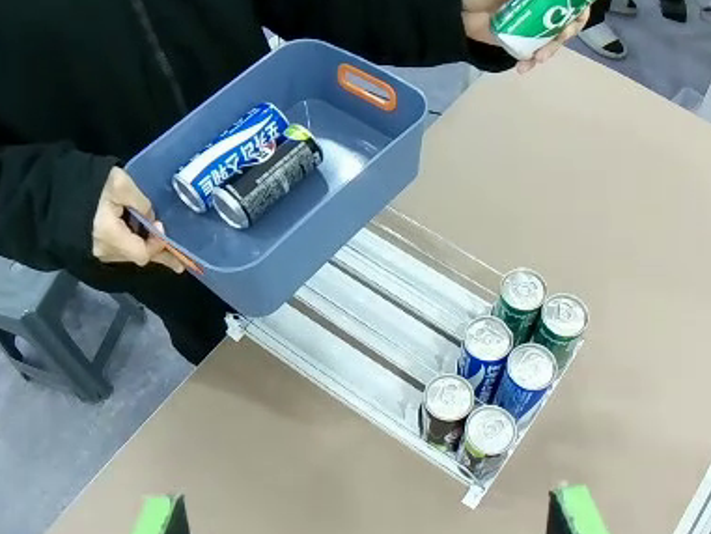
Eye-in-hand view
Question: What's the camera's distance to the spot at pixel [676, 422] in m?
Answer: 0.757 m

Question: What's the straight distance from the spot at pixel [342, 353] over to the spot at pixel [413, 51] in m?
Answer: 0.372 m

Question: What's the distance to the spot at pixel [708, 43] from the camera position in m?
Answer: 2.435 m

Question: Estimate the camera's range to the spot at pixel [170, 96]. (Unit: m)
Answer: 0.714 m

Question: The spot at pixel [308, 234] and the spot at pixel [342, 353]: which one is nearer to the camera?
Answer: the spot at pixel [308, 234]

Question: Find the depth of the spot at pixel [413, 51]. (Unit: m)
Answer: 0.707 m

